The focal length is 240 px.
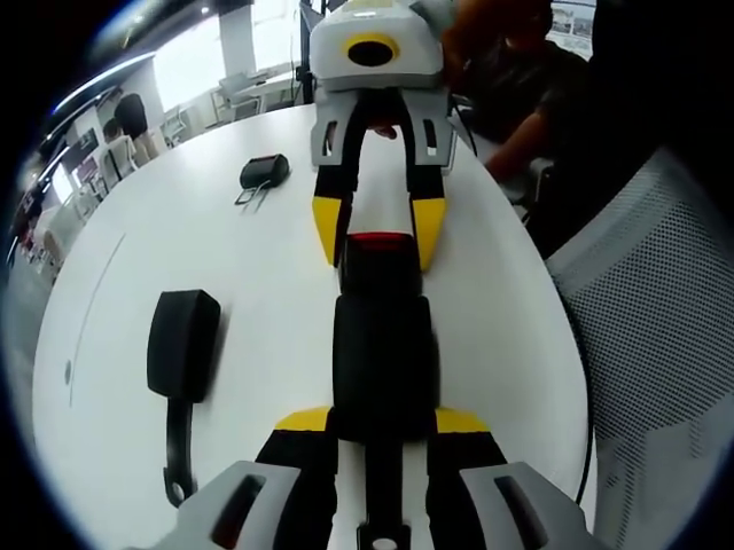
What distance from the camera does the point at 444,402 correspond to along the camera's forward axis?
0.124 meters

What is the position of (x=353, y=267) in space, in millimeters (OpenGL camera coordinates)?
(-15, 15, -145)

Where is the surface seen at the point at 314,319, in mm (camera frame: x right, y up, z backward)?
(-41, -17, -152)

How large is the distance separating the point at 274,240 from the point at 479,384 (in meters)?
0.190

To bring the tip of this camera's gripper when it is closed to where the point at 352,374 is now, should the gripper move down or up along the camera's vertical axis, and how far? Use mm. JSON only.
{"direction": "up", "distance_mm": 20}

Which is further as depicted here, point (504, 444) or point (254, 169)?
point (254, 169)

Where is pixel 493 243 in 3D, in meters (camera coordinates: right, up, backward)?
(0.099, 0.043, -0.190)

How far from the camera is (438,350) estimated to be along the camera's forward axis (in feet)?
0.464

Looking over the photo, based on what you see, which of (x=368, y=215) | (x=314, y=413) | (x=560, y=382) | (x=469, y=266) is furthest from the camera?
(x=368, y=215)

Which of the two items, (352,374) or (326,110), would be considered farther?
(326,110)

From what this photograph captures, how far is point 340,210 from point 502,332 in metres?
0.136

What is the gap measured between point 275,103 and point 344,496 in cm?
244.8

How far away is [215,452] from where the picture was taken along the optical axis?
10.1 centimetres

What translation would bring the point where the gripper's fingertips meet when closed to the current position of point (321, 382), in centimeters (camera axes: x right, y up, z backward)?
(-3.6, 0.7, -1.5)

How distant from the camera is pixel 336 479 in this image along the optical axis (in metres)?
0.101

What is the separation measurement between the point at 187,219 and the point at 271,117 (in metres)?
0.380

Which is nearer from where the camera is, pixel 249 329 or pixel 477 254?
pixel 249 329

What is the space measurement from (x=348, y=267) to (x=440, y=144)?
101 mm

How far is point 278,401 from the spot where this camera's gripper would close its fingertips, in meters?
0.063

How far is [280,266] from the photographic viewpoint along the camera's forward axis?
0.174m

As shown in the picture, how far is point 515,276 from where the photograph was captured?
0.172m

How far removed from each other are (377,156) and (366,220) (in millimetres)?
127

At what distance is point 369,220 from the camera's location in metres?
0.200

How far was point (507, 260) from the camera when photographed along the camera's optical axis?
18.0cm

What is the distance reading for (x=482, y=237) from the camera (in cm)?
19.3

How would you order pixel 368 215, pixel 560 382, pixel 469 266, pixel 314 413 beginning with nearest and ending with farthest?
pixel 314 413 < pixel 560 382 < pixel 469 266 < pixel 368 215

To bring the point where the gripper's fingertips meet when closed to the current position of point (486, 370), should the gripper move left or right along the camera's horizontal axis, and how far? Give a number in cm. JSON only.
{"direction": "right", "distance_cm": 6.3}
